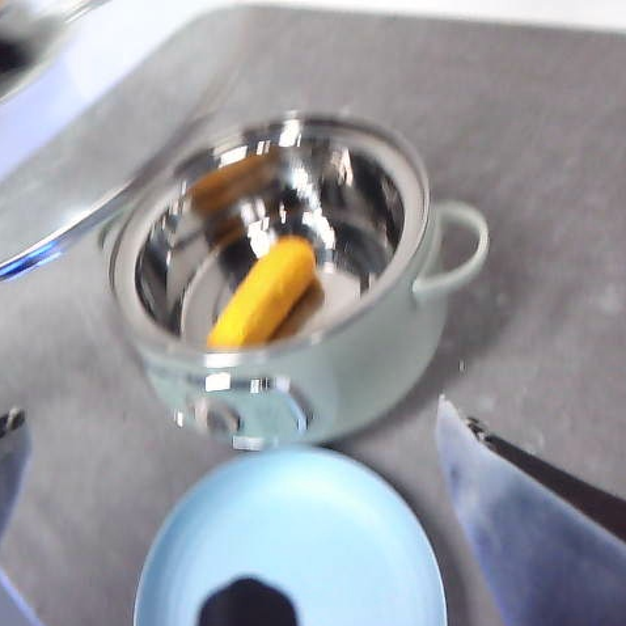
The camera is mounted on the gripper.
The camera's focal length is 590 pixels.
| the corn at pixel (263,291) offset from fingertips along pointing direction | 31 centimetres. |
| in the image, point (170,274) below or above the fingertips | Above. |
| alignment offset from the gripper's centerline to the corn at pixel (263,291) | Right: 2 centimetres, down: 8 centimetres. |
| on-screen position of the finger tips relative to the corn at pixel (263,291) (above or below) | Below. |
